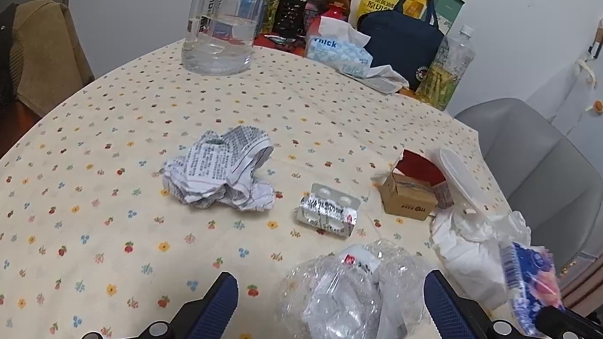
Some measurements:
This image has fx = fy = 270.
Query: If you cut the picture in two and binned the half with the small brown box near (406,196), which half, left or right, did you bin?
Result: Right.
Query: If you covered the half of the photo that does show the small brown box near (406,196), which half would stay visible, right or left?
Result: Left.
